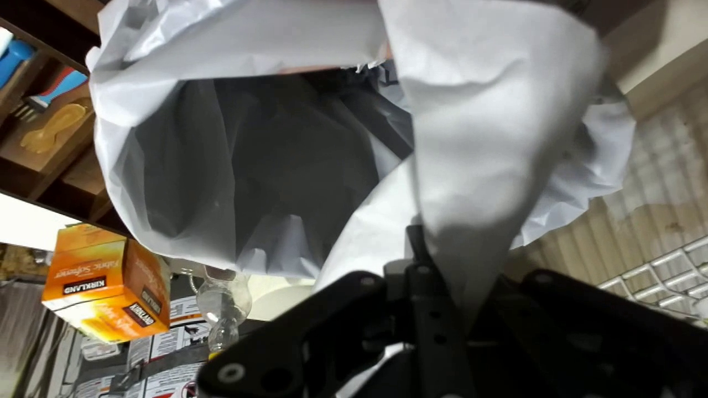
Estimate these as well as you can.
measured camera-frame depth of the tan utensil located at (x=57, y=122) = 0.459 meters
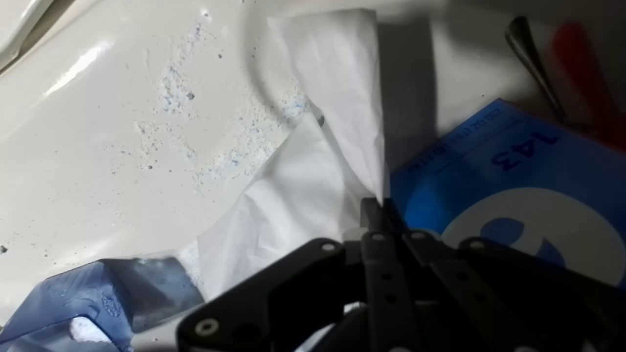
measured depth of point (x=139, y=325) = 0.292 meters
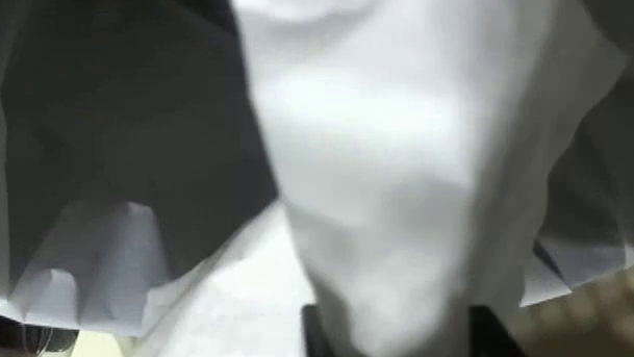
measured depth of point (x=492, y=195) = 0.152 meters
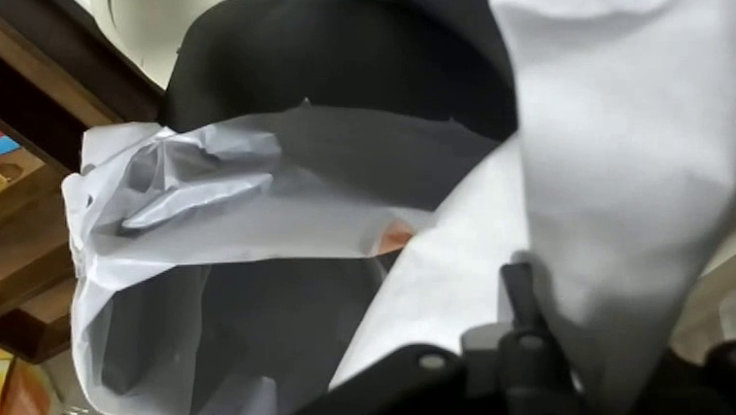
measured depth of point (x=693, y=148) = 0.146 meters
